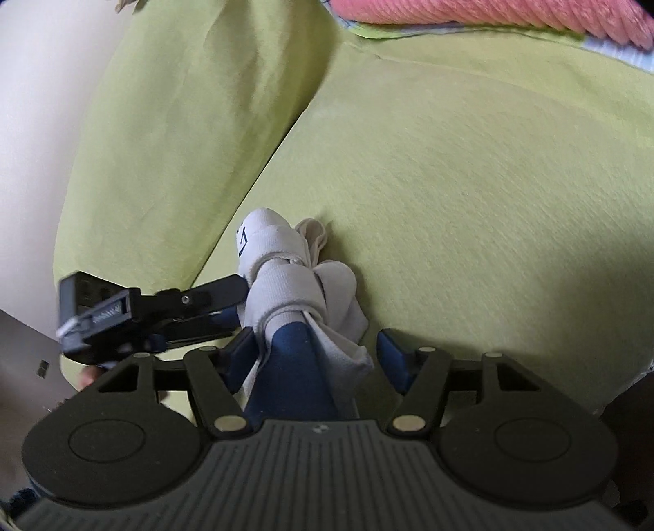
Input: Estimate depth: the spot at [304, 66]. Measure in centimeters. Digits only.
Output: 50.3
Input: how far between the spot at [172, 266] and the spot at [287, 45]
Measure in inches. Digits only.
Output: 22.4
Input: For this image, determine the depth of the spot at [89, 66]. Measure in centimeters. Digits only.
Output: 53.1
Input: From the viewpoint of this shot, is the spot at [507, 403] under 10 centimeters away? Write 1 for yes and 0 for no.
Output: 1
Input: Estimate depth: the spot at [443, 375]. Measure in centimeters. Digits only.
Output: 8.0
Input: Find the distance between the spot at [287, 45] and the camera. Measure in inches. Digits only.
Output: 18.1
